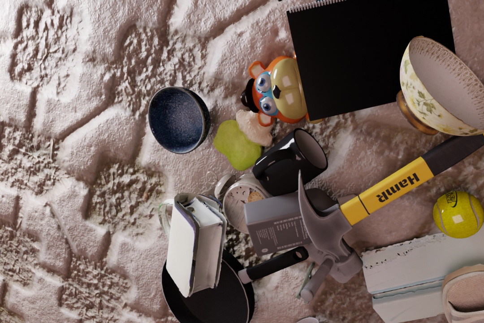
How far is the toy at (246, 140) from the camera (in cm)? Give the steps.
Edges: (272, 123), (233, 167)
True size ≈ 9.7 cm
Size in the image = √((272 − 233)² + (167 − 123)²) = 59 px
Focal length ≈ 410 px
Distance from the camera = focal length × true size / size in the image = 410 × 9.7 / 59 = 67.4 cm
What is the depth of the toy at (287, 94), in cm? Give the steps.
Edges: (249, 65), (324, 119)
True size ≈ 13.6 cm
Size in the image = √((324 − 249)² + (119 − 65)²) = 92 px
Distance from the camera = focal length × true size / size in the image = 410 × 13.6 / 92 = 60.6 cm
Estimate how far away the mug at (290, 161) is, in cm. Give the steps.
Edges: (262, 186), (318, 142)
True size ≈ 10.9 cm
Size in the image = √((318 − 262)² + (186 − 142)²) = 71 px
Distance from the camera = focal length × true size / size in the image = 410 × 10.9 / 71 = 62.9 cm
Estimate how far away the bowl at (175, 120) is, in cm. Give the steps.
Edges: (178, 86), (178, 154)
True size ≈ 11.7 cm
Size in the image = 154 − 86 = 68 px
Distance from the camera = focal length × true size / size in the image = 410 × 11.7 / 68 = 70.5 cm
